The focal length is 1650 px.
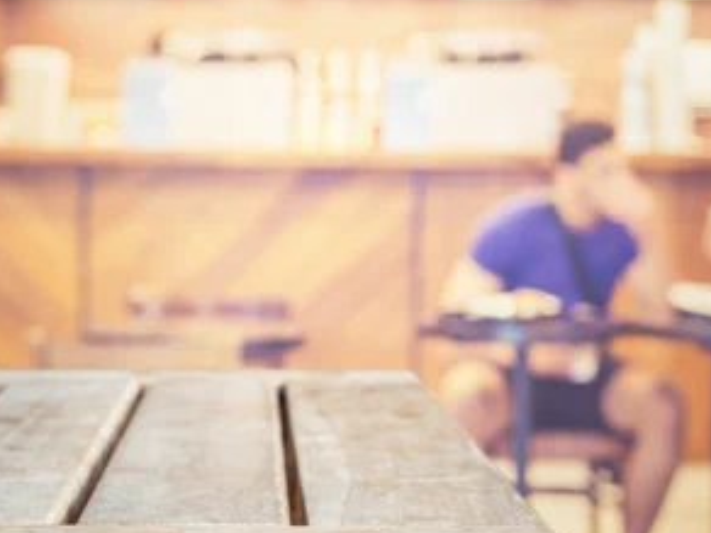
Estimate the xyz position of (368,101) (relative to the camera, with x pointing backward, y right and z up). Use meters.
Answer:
(-6.66, 0.05, 0.67)

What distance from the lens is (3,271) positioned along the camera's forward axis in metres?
6.06

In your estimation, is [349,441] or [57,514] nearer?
[57,514]

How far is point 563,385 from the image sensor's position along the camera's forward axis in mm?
4392

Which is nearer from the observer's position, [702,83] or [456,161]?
[456,161]

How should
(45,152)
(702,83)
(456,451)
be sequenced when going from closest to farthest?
(456,451)
(45,152)
(702,83)

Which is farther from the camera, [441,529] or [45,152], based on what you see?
[45,152]

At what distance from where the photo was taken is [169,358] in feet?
8.73

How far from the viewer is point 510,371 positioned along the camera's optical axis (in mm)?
4385

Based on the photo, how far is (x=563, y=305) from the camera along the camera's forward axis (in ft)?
14.7

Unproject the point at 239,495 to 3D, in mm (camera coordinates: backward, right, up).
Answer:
(-1230, -86, -170)

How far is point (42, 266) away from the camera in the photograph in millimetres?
6061

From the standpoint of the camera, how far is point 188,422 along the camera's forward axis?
5.21ft

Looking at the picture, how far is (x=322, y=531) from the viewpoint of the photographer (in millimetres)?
1098

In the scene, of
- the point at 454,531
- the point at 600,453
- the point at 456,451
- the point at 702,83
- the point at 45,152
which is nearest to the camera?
the point at 454,531

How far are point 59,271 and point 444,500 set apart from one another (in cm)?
500

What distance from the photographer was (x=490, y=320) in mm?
3911

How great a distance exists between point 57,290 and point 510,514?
5.08 meters

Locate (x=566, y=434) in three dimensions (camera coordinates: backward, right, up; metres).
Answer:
(-4.20, 0.53, -0.42)

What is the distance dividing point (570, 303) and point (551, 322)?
1.87ft

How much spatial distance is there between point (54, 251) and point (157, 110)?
66 cm

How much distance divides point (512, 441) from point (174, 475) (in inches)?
121

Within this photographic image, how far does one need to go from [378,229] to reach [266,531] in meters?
4.99
